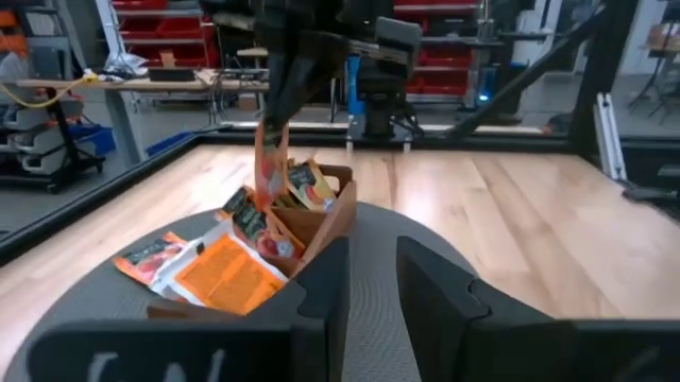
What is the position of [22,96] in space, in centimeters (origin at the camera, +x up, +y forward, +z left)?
(61.1, 212.2, 199.3)

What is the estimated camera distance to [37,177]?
2385 mm

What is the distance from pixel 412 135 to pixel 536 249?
34.7cm

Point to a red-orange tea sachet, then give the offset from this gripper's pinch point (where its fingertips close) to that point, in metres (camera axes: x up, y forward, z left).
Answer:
[269,169], offset (0.040, 0.184, 0.073)

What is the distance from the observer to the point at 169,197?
477 mm

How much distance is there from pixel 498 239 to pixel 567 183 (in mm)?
218

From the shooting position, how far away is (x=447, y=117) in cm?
377.2

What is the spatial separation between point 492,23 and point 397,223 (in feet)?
12.597

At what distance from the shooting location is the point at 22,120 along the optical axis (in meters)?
2.208

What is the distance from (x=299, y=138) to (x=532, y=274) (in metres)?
0.479

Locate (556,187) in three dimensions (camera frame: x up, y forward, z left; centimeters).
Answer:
(1.0, 49.5, -30.9)

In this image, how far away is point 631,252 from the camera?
1.156 feet

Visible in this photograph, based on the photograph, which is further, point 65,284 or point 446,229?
point 446,229

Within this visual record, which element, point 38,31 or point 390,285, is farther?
point 38,31

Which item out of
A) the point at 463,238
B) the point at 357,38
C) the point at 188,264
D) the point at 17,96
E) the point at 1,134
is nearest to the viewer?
the point at 188,264

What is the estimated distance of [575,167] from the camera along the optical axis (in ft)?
1.858

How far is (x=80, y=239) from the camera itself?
0.384 m

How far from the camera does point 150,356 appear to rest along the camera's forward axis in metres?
0.035
